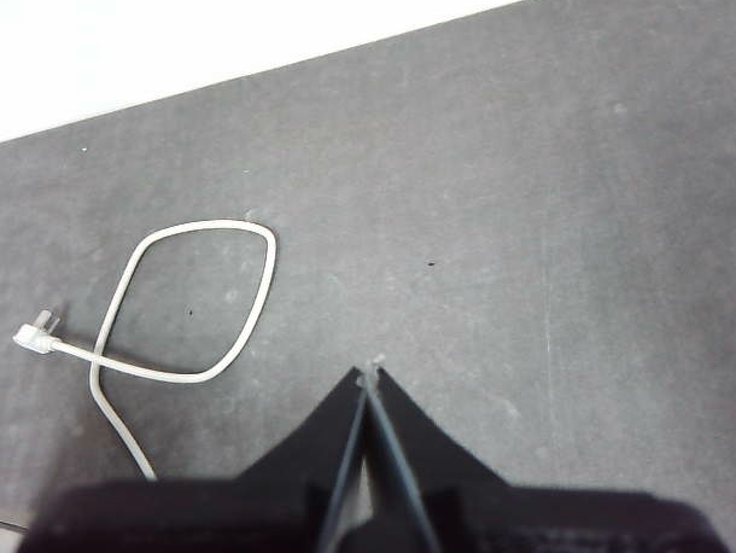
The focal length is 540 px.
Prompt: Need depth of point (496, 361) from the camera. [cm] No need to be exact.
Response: 41 cm.

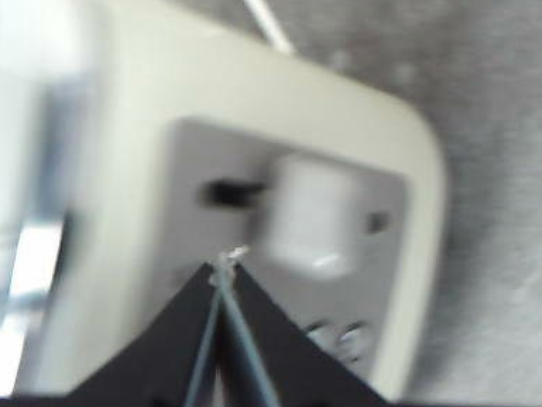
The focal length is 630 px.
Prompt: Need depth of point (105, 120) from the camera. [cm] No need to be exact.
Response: 14 cm.

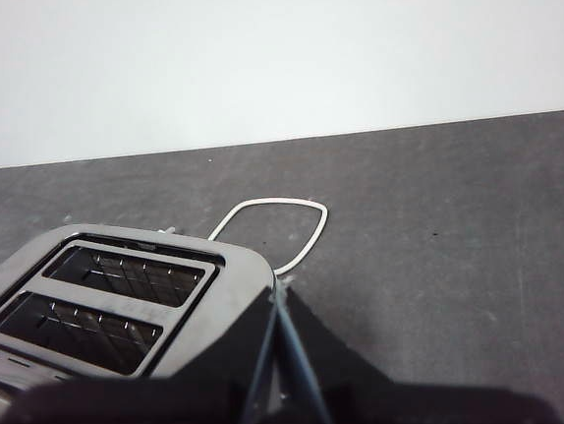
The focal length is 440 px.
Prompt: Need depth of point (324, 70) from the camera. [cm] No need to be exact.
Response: 75 cm.

